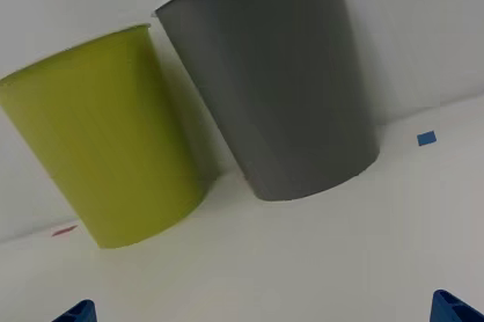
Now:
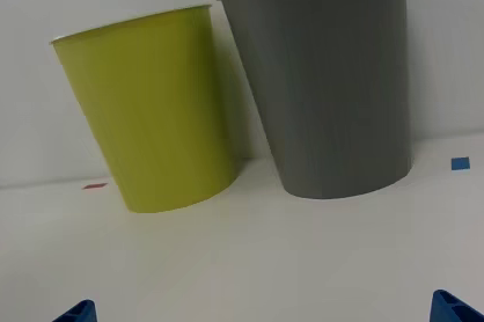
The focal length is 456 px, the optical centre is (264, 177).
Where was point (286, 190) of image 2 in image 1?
[259, 198]
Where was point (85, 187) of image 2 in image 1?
[53, 233]
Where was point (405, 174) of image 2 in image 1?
[374, 159]
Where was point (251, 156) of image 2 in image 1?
[219, 173]
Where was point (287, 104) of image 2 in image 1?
[242, 109]
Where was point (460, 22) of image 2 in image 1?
[400, 1]
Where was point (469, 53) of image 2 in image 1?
[415, 30]
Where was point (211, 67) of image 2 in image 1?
[160, 87]
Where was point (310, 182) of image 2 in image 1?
[281, 184]
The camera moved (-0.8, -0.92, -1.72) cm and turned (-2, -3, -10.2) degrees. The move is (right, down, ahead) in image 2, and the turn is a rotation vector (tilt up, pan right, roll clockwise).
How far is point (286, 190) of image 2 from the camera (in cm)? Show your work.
Match in image 1: (259, 198)
Lens distortion: small
Without the rotation = (259, 198) rotated by (2, 3, 10.2) degrees = (281, 183)
Parallax in y = 183 - 190 = -7 px, too small to triangulate
Estimated depth: about 54.1 cm
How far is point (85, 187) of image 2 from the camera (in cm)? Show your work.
Match in image 1: (53, 233)
Lens distortion: small
Without the rotation = (53, 233) rotated by (2, 3, 10.2) degrees = (77, 181)
Parallax in x = 77 - 85 = -8 px, too small to triangulate
Estimated depth: about 76.8 cm
